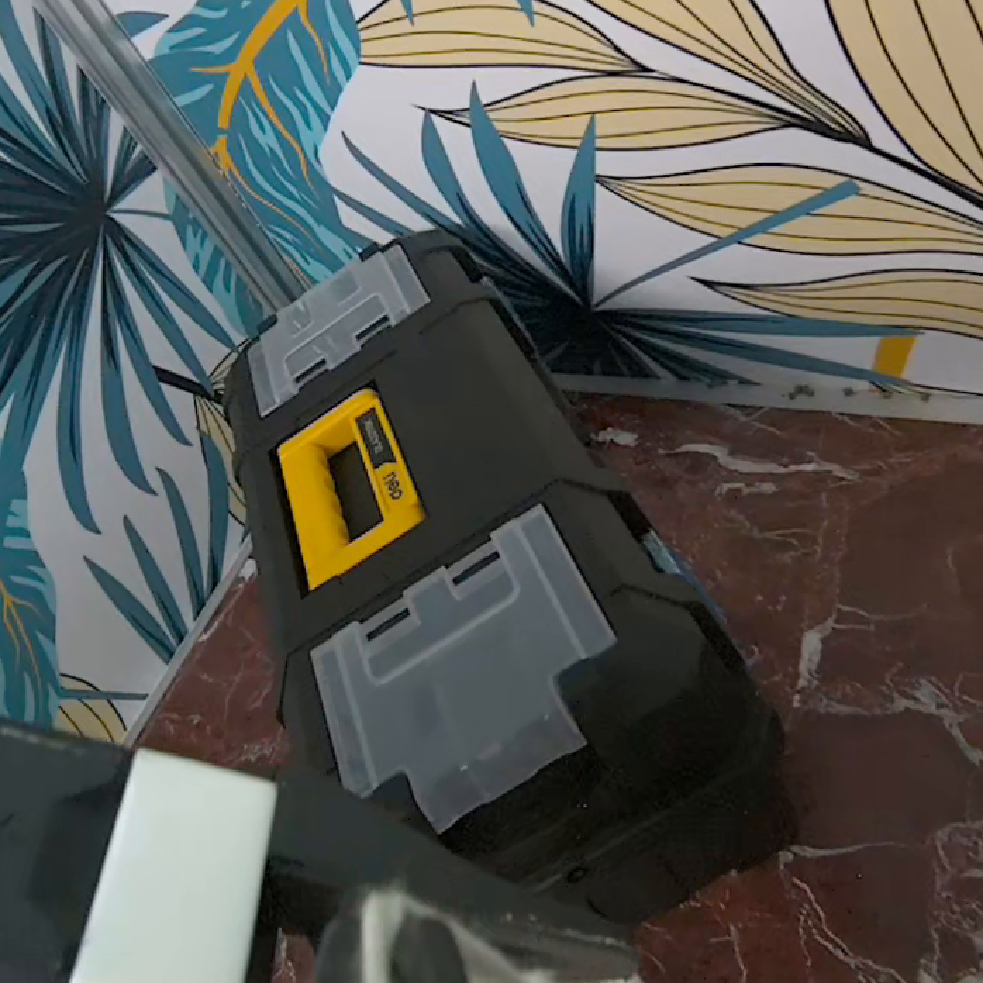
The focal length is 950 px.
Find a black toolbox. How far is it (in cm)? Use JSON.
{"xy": [513, 664], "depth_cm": 39.7}
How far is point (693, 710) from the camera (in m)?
0.379
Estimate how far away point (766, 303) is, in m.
0.624
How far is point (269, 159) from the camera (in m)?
0.783
